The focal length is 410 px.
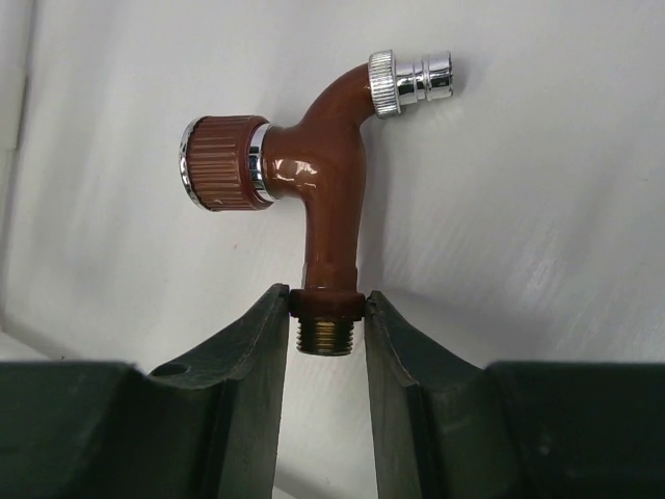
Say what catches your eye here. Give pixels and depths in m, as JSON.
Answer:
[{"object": "ribbed dark-red knob", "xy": [220, 162], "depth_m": 0.145}, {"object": "reddish-brown metal tap", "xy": [327, 177], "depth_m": 0.138}]

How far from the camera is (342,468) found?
162 millimetres

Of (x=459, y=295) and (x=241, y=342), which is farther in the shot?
(x=459, y=295)

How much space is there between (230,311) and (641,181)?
0.563 feet

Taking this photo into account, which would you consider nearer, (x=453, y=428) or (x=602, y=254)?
(x=453, y=428)

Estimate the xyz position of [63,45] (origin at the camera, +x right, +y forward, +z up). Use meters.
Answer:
(-0.213, 0.317, 0.160)

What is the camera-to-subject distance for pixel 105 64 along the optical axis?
0.281m

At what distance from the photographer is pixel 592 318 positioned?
121mm

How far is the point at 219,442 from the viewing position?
0.063 meters

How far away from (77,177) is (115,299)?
0.104 metres

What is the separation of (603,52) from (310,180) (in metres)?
0.099

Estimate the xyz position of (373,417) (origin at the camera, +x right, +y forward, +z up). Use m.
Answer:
(0.012, 0.127, -0.053)

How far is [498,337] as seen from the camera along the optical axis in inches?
5.30

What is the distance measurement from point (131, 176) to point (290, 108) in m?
0.128

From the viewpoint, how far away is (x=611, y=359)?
4.64 inches

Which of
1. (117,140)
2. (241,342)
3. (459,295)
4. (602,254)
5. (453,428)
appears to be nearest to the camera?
(453,428)

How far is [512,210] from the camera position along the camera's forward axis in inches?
5.30

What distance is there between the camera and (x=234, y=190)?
0.486 feet
